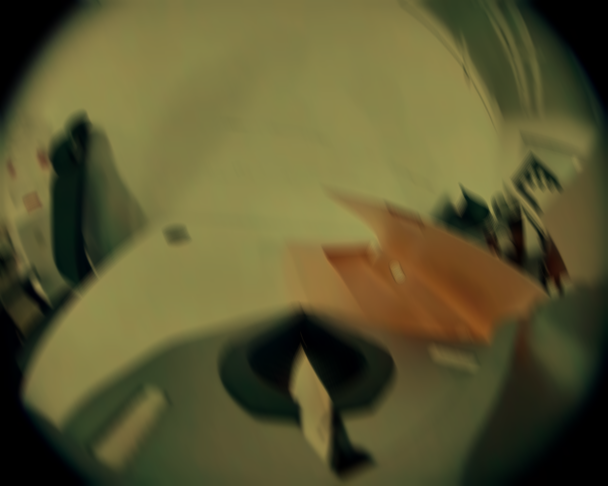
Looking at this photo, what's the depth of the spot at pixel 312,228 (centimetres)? 53.7 cm.
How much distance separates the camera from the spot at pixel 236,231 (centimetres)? 40.3 cm.
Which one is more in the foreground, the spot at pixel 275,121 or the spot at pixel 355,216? The spot at pixel 275,121.
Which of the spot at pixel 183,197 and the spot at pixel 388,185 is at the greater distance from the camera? The spot at pixel 388,185.
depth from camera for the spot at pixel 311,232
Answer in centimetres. 50.4 cm.
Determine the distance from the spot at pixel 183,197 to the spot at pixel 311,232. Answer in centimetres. 45.5 cm.
